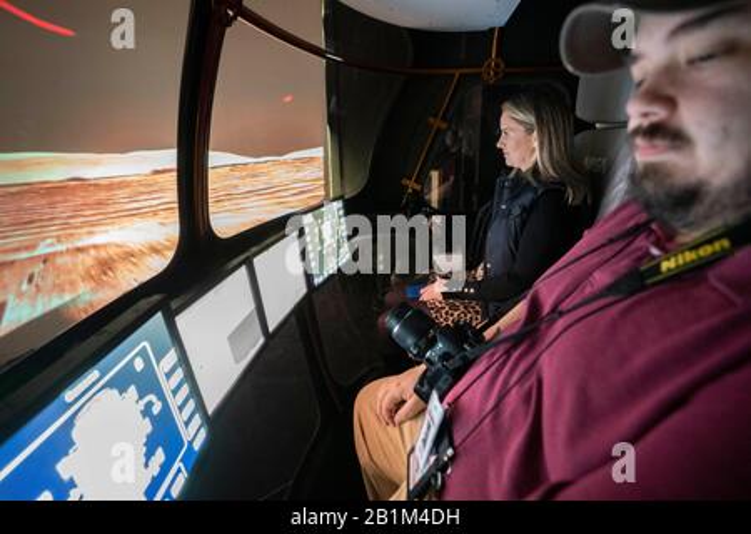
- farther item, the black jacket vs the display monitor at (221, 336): black jacket
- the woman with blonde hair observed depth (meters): 1.47
